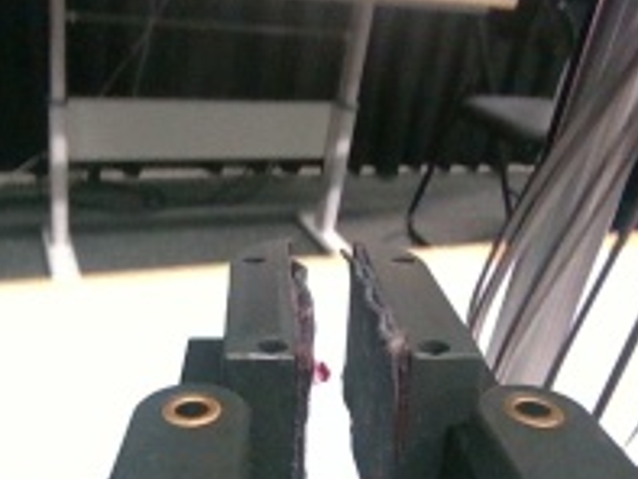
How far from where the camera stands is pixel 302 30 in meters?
1.98

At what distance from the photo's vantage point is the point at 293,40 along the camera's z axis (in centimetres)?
199.1

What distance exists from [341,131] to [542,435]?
1.84 m

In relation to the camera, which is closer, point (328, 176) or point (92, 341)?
point (92, 341)

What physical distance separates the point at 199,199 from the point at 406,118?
2.360ft

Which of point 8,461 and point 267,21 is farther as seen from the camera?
point 267,21

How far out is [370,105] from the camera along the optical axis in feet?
7.39

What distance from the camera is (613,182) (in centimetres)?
17.8

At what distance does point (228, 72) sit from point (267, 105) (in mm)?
222

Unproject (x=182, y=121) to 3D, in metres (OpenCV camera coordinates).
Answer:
(-0.337, -0.289, 1.722)

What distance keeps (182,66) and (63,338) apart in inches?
63.54

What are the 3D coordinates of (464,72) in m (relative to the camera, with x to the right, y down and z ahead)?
(0.459, -0.531, 2.335)

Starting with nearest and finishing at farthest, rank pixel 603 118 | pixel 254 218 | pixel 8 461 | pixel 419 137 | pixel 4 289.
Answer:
pixel 603 118 → pixel 8 461 → pixel 4 289 → pixel 254 218 → pixel 419 137

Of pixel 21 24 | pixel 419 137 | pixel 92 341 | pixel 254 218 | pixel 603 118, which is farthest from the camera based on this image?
pixel 419 137

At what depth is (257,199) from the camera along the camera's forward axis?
2.25 metres

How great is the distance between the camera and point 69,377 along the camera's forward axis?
344 mm

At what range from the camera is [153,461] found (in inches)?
2.43

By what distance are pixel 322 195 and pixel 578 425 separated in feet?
6.30

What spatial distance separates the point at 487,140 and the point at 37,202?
1488 millimetres

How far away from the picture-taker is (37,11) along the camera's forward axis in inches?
72.00

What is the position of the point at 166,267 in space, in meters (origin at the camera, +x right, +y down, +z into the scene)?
(-0.387, 0.070, 1.755)

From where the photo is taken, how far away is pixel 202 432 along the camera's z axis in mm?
66
